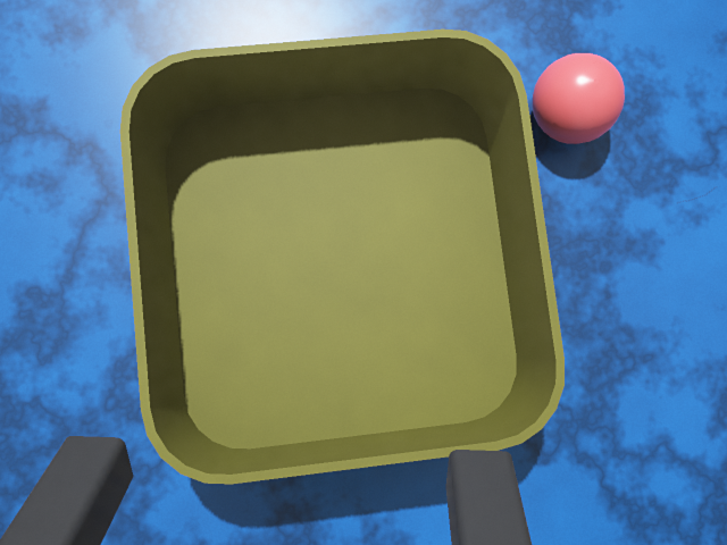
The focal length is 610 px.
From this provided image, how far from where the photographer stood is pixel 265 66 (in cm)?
24.9

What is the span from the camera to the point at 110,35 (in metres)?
0.289

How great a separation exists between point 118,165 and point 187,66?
6.9cm

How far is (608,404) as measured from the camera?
0.927 feet

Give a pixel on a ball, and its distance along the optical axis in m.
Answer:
(578, 98), 0.258 m

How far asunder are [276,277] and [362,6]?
0.459 feet

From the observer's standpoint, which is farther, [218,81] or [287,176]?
[287,176]

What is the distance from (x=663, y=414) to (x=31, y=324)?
0.294 meters

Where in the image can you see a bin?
(337, 256)

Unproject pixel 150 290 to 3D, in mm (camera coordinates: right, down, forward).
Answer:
(-83, 7, 237)

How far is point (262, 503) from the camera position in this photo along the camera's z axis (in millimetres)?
270

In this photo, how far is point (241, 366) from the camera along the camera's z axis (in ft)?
0.896

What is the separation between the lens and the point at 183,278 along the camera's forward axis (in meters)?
0.276

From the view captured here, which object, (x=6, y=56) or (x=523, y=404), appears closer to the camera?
(x=523, y=404)

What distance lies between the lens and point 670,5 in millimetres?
305

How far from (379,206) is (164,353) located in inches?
4.56

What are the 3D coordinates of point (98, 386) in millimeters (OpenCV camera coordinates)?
(-119, 51, 272)

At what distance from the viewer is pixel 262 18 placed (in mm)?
294
